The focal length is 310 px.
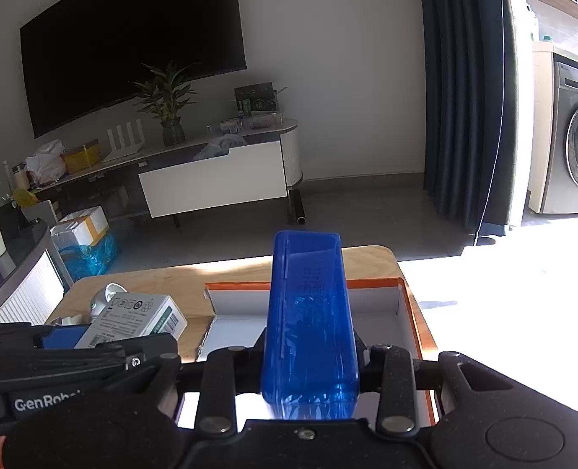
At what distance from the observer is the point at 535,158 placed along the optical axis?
1148 mm

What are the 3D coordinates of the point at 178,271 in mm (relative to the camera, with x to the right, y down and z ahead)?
(-173, 56, 466)

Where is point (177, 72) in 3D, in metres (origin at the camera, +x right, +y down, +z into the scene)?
(-0.495, -0.723, 1.185)

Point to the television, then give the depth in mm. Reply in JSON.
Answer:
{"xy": [133, 45], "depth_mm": 1181}

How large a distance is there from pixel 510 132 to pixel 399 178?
2.389 ft

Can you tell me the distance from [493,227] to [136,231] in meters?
1.68

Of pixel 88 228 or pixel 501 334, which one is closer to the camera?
pixel 501 334

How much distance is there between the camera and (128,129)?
55.52 inches

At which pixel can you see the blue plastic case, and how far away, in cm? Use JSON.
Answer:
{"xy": [308, 322], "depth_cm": 10.1}

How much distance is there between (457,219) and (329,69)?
0.90m

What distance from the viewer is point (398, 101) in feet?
4.53

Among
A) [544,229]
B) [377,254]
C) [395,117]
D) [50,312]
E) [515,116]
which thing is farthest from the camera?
[395,117]

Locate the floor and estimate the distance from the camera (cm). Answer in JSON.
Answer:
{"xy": [534, 292], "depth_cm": 78.8}

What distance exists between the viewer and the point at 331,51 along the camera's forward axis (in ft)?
4.21

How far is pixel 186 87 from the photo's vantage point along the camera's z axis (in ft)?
4.13

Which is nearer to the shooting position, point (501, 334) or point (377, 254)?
point (377, 254)

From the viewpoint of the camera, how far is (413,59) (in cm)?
126.4

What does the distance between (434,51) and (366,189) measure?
797mm

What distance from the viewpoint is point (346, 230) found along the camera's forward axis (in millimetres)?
1269

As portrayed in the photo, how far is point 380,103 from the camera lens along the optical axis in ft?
4.57
